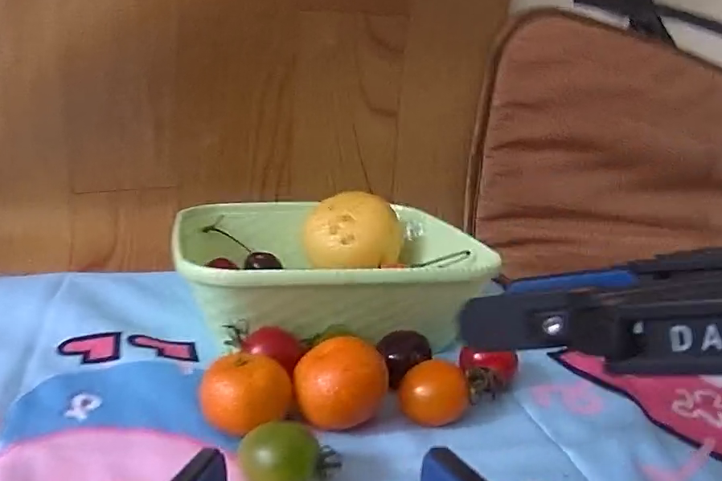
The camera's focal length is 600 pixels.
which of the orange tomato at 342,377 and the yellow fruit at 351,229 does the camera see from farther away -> the yellow fruit
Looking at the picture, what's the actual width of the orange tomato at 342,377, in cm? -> ~4.0 cm
